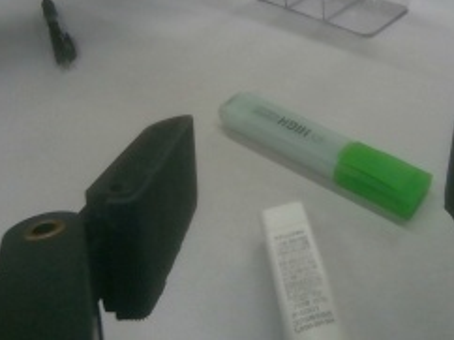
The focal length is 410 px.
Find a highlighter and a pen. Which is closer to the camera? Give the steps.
Highlighter: at (323, 151), depth ≈ 20.0 cm
Pen: at (59, 30), depth ≈ 34.3 cm
Compare the depths: 20.0 < 34.3
Closer: highlighter
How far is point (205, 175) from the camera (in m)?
0.215
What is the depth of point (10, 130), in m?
0.258
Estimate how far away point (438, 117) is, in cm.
23.2
